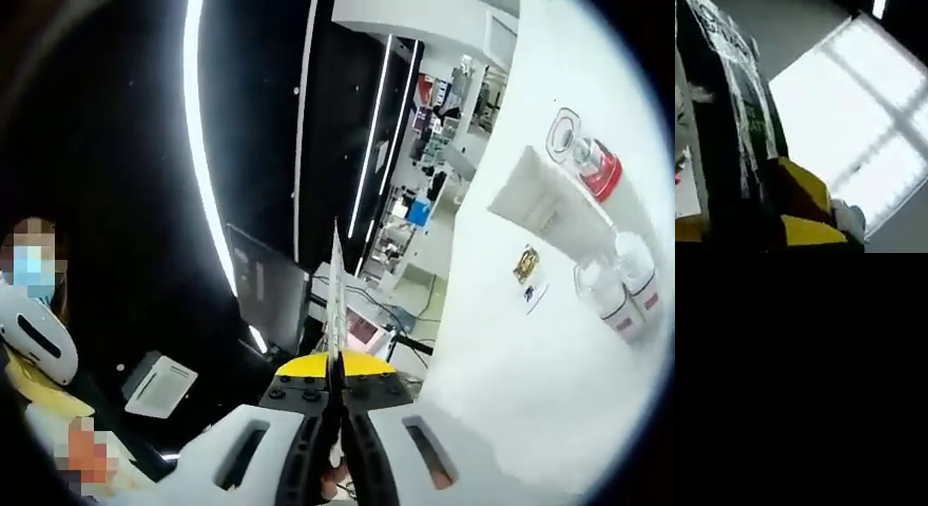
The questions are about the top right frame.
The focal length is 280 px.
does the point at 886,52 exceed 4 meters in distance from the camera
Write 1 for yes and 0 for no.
0
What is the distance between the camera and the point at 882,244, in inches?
91.1 inches.
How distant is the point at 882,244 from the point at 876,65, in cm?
176.6 centimeters.
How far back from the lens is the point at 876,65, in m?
2.794 meters.
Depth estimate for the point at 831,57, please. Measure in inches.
111.2 inches.
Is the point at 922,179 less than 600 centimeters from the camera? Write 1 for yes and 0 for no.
1
